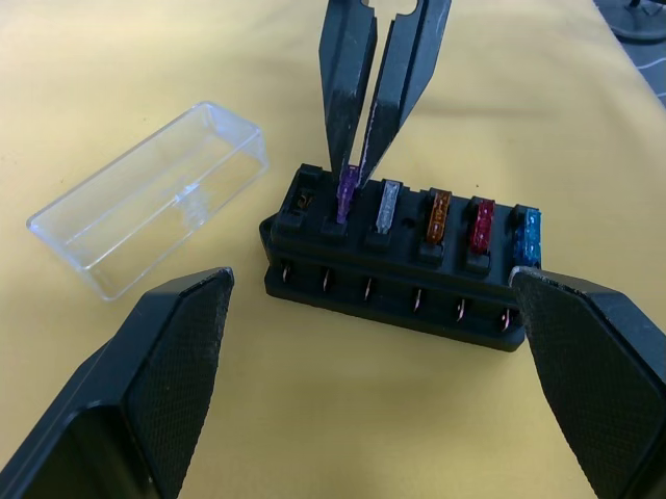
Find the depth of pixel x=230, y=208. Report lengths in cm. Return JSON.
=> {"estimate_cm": 18.0}
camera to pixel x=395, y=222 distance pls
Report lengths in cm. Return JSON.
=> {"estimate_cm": 14.4}
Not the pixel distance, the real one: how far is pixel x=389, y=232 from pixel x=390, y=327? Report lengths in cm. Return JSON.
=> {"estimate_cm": 3.7}
